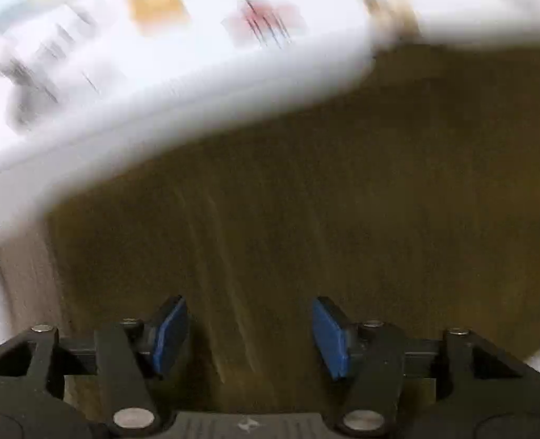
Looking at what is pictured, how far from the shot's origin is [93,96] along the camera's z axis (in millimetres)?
320

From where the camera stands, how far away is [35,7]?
1.446ft

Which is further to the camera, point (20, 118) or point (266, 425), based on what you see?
point (20, 118)

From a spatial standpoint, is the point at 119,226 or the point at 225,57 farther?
the point at 225,57

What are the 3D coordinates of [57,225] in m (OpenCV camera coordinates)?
(-0.109, 0.004, 0.181)

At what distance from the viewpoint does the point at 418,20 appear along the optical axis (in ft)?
1.18

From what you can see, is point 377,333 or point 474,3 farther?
point 474,3

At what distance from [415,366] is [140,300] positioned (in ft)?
0.43

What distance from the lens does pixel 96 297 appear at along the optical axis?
0.568ft

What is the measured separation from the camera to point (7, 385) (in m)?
0.06

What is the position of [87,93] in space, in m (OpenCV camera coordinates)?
(-0.169, -0.117, 0.323)

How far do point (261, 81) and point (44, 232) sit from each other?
0.697 ft

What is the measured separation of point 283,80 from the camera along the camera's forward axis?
31.3 centimetres

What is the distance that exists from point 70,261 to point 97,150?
13.8 centimetres

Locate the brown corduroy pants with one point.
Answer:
(341, 195)

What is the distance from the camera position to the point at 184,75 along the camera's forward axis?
32.5 centimetres

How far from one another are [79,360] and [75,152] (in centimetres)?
24.5

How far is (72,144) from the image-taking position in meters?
0.29
